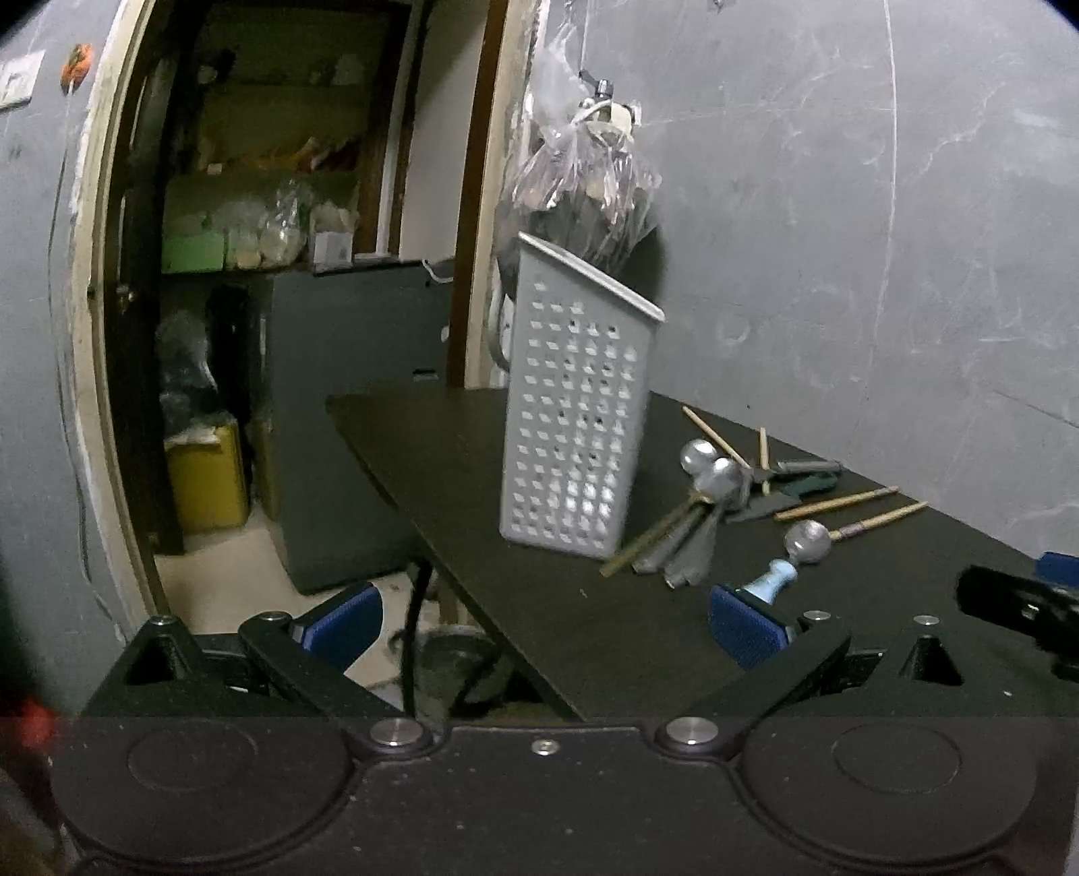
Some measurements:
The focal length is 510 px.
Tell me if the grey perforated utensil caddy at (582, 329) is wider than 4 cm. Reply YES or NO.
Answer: YES
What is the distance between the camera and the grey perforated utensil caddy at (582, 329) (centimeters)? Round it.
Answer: 24 cm, roughly.
